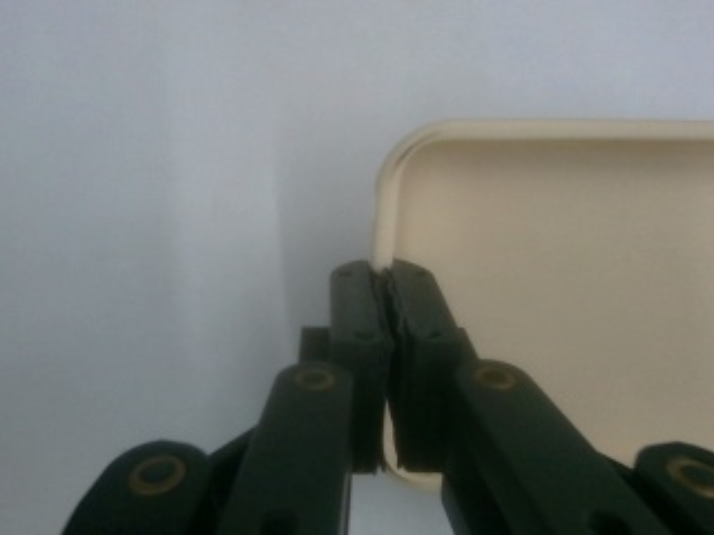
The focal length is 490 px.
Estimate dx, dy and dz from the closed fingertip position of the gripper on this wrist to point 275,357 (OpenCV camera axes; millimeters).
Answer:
(-27, 20, 27)

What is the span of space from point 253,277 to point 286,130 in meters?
0.05

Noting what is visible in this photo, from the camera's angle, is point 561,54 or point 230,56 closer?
point 230,56

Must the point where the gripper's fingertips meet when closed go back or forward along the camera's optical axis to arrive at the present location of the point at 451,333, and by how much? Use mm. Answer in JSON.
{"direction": "back", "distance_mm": 34}

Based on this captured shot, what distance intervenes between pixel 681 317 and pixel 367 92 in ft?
0.38

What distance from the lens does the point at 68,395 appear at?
0.13 meters

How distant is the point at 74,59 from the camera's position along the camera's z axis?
0.14 meters

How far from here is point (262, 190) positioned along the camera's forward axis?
14.5 centimetres

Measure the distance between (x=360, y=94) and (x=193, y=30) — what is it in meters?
0.06

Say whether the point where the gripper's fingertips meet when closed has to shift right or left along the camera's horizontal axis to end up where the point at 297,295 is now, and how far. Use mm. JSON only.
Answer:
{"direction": "left", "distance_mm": 21}

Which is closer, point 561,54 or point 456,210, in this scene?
point 456,210

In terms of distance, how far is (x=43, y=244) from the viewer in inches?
5.17

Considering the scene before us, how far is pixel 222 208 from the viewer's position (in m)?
0.14

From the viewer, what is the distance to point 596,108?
171 mm

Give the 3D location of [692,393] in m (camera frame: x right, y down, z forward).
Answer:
(0.098, 0.037, 0.146)

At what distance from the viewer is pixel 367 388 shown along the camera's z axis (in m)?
0.08

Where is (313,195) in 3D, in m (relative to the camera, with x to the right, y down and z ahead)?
(-0.013, -0.022, 0.148)

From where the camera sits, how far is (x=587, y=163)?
5.33 inches

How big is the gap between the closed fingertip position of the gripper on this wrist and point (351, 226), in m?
0.04

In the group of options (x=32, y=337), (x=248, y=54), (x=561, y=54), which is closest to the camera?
(x=32, y=337)

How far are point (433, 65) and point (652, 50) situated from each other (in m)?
0.08

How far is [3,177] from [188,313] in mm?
64

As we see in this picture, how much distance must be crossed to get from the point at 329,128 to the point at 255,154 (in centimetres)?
2.5

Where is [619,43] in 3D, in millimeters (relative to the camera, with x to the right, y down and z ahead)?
(93, -80, 176)

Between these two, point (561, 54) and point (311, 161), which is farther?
point (561, 54)

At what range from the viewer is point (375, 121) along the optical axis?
0.507 feet

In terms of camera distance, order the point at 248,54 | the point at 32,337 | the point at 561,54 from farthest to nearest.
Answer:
1. the point at 561,54
2. the point at 248,54
3. the point at 32,337
